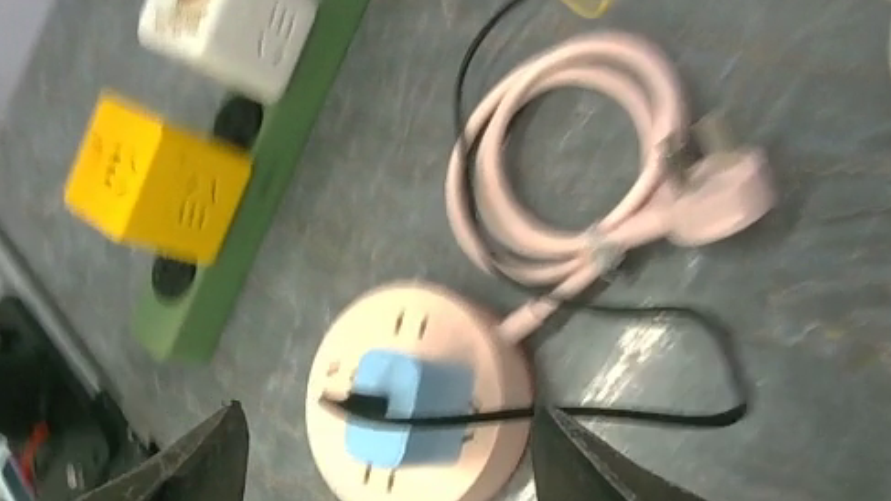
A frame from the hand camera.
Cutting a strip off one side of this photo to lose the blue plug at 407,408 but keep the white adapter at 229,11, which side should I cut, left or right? right
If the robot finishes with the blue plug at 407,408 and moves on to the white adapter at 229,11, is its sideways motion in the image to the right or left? left
